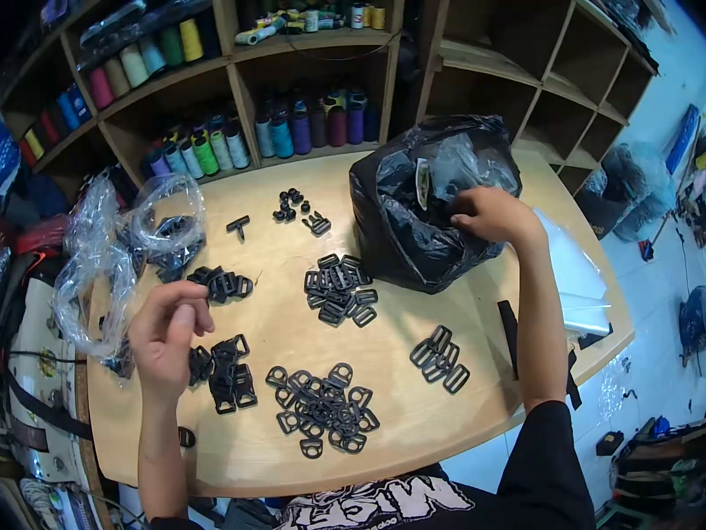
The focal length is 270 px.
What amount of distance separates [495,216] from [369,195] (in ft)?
0.53

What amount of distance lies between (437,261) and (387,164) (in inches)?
5.65

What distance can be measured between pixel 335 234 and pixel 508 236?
27.9cm

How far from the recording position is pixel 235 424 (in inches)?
12.21

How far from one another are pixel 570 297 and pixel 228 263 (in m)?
0.60

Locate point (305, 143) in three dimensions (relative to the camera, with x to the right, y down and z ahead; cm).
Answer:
(-12.5, -31.7, 65.3)

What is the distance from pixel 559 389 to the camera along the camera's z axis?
0.24 m

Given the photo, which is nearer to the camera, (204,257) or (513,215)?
(513,215)

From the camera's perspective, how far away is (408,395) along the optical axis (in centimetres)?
34.0

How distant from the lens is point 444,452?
30.7 cm

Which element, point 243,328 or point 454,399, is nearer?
point 454,399

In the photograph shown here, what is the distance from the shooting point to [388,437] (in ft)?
1.03

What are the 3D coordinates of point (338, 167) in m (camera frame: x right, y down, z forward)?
(-0.031, -0.206, 0.546)

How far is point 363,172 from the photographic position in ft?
1.19

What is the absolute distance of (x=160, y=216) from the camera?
448 millimetres

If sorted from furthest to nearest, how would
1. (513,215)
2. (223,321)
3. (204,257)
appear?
(204,257) > (223,321) > (513,215)

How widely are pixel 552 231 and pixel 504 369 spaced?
13.02 inches

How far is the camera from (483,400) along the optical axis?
13.11 inches

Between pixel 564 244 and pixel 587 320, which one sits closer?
pixel 587 320

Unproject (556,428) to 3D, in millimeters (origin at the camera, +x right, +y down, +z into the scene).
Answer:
(250, 198, 218)

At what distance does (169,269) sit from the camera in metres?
0.40

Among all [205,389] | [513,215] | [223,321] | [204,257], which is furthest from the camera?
[204,257]

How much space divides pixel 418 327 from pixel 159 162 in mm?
728
